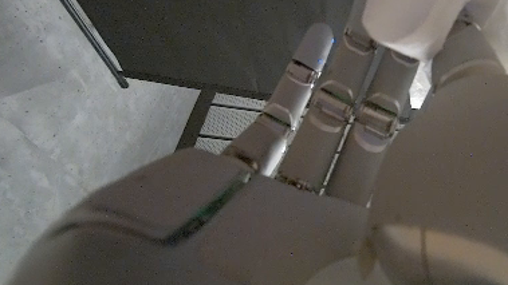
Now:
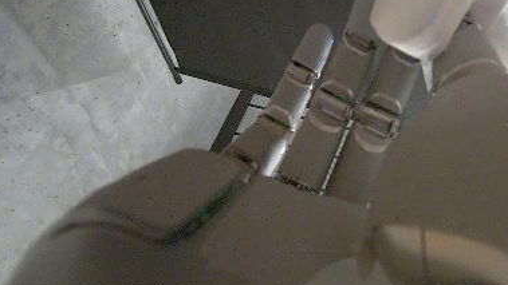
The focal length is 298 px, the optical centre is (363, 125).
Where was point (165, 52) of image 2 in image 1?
[104, 55]
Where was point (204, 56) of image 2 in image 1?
[152, 57]
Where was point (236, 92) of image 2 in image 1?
[196, 93]
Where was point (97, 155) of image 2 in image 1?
[37, 174]
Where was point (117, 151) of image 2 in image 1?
[61, 167]
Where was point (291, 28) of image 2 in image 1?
[237, 19]
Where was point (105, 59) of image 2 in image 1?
[33, 68]
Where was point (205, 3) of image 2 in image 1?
out of view
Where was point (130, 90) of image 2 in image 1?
[69, 100]
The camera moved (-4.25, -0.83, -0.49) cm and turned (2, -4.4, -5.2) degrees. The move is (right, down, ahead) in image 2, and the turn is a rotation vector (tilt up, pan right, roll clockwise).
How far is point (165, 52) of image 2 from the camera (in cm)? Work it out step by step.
Match in image 1: (104, 55)
Lens distortion: small, but non-square pixels can throw off triangulation
Estimated depth ≈ 86.6 cm
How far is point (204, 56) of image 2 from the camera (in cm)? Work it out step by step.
Match in image 1: (152, 57)
Lens distortion: small, but non-square pixels can throw off triangulation
Estimated depth ≈ 84.1 cm
